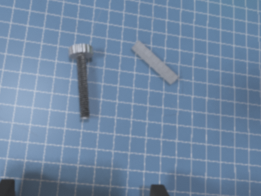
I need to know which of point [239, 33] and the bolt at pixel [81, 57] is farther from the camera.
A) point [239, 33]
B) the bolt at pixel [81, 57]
A

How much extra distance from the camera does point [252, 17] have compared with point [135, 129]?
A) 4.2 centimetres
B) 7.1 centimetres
A

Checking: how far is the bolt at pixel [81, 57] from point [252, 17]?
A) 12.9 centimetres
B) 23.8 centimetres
A

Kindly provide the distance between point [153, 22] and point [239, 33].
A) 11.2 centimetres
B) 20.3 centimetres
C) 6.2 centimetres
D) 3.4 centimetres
C

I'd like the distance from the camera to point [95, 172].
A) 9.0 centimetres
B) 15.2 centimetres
B

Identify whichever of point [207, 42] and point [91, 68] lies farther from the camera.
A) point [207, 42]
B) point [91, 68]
A

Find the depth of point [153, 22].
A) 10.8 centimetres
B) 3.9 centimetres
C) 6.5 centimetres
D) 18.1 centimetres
D

